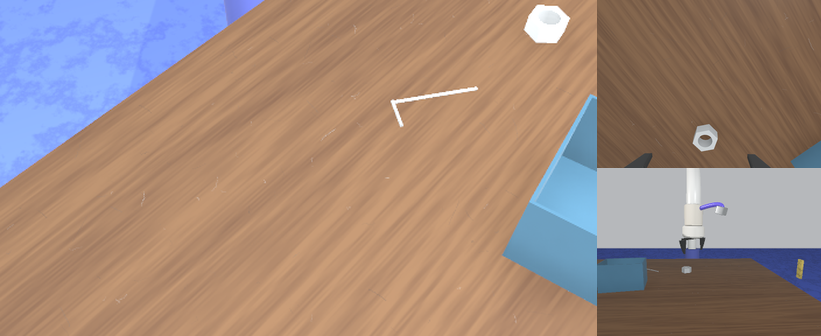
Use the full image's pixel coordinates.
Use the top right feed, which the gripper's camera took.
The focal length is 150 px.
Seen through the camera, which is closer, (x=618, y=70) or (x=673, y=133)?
(x=618, y=70)

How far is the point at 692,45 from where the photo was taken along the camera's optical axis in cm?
19.7

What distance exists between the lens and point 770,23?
0.620ft

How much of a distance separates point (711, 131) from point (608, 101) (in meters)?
0.154

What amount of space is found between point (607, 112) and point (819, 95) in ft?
1.014

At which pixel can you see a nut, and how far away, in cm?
(703, 142), 22.7 cm

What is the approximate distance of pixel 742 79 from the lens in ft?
0.684

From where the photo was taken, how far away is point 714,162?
24.6cm

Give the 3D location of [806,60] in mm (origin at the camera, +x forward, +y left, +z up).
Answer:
(201, -130, 32)

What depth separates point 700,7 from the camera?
0.606 feet

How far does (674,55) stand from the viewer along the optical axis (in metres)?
0.201

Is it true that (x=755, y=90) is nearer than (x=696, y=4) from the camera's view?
No

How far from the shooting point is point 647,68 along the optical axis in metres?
0.206

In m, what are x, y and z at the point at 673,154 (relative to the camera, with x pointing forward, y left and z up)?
(0.243, 0.058, -0.115)

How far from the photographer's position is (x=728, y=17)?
188 mm

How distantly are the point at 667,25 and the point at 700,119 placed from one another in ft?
0.447

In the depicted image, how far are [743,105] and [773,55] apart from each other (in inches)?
3.18

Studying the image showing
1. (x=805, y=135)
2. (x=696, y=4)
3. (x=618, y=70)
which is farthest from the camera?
(x=805, y=135)
